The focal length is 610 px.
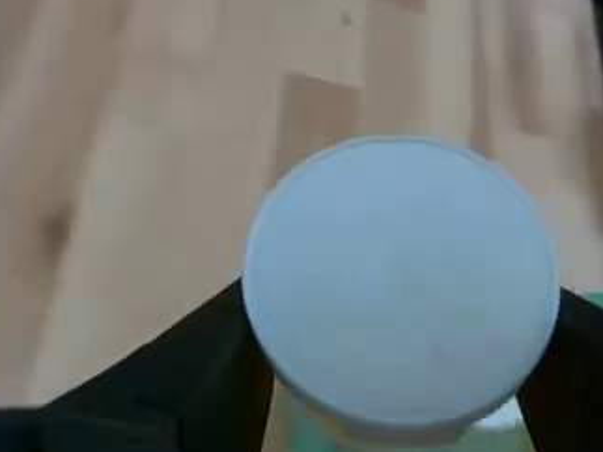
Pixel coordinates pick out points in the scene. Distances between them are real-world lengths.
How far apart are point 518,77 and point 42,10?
0.309 metres

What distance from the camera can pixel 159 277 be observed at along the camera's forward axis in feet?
0.970

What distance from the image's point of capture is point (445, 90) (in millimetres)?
394

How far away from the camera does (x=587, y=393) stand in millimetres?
74

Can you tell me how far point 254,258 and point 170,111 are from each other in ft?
0.845

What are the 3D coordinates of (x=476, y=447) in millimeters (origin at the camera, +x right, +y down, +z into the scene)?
(91, 113, 310)

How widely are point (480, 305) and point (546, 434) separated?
0.87 inches

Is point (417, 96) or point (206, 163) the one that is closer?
point (206, 163)

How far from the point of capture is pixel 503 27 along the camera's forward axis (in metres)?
0.434

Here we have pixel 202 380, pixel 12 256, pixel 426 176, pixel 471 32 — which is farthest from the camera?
pixel 471 32

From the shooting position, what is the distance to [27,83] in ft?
1.021

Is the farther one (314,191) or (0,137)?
(0,137)

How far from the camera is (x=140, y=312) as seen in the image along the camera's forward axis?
0.287m

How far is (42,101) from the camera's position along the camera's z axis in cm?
31.0

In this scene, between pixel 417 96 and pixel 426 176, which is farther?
pixel 417 96

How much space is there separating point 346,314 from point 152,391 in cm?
2.9

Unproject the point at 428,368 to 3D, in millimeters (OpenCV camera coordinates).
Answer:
(17, 19, 82)

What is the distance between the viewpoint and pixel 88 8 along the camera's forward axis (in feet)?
1.106

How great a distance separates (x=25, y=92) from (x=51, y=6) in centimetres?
5.7

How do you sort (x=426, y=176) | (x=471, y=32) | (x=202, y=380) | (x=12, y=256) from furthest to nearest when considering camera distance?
1. (x=471, y=32)
2. (x=12, y=256)
3. (x=426, y=176)
4. (x=202, y=380)

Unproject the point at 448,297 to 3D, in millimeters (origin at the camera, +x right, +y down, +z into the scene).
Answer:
(21, 10, 84)

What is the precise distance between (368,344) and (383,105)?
12.12 inches

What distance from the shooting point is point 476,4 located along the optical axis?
435 millimetres
